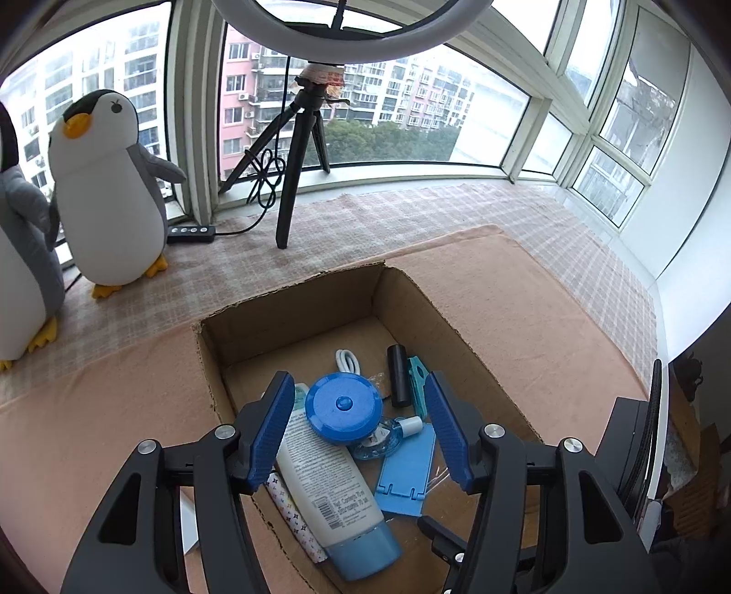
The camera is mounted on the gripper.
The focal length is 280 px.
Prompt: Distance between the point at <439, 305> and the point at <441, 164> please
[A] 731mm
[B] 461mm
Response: B

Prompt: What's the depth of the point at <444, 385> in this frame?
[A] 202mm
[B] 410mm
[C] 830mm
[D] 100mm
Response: D

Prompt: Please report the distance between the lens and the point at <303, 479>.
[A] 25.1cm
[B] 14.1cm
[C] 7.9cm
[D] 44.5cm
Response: B

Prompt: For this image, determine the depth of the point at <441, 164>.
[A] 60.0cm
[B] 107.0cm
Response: A

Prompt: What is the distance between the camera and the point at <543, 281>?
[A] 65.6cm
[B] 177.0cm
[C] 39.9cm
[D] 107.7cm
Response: C

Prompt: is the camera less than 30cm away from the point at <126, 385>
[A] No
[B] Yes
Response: B

